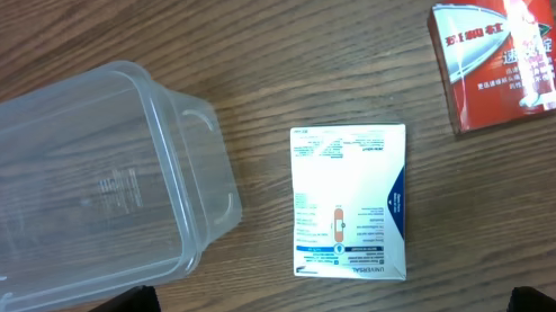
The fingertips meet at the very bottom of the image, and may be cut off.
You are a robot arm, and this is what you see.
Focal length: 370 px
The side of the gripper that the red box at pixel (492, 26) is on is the right.
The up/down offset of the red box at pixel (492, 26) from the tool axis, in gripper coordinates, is 0.060 m up.
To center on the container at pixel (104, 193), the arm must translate left.
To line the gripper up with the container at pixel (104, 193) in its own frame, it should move 0.206 m left and 0.084 m down.
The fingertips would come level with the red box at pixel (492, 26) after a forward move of 0.183 m.
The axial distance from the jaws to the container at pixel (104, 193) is 0.221 m.
